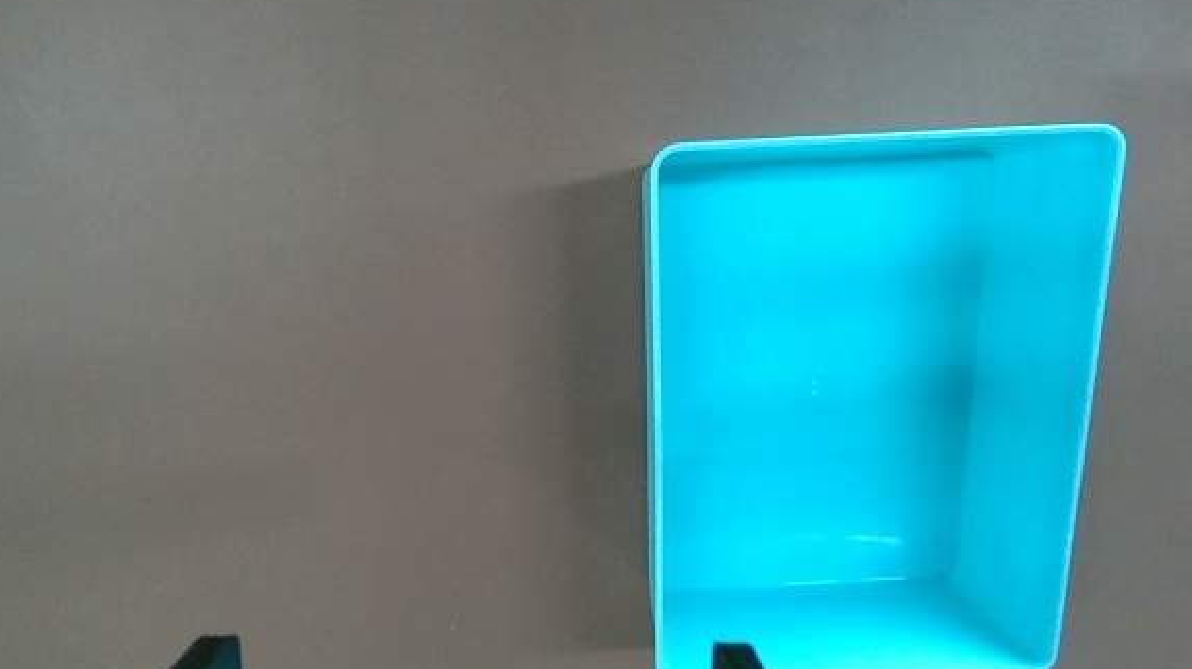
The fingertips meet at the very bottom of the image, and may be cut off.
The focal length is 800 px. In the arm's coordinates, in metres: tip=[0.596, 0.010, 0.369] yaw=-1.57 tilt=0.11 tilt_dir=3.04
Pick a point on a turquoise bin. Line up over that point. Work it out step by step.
Turquoise bin: pixel (876, 304)
Spot straight below the gripper: (519, 333)
Error right in the image ≈ 0.234 m
Error up in the image ≈ 0.017 m
Image right, in the arm's axes = (cos(yaw), sin(yaw)) = (cos(-1.57), sin(-1.57)) = (0.001, -1.000)
Image up, in the arm's axes = (-sin(yaw), cos(yaw)) = (1.000, 0.001)
Move = error right * image right + error up * image up = 0.234 * (0.001, -1.000) + 0.017 * (1.000, 0.001) = (0.017, -0.234) m
Target = tip + move = (0.596, 0.010) + (0.017, -0.234) = (0.613, -0.224) m
Distance to move = sqrt(0.017^2 + (-0.234)^2) = 0.235 m
Lined up already (within 0.02 m)? 0.235 >= 0.02, so no
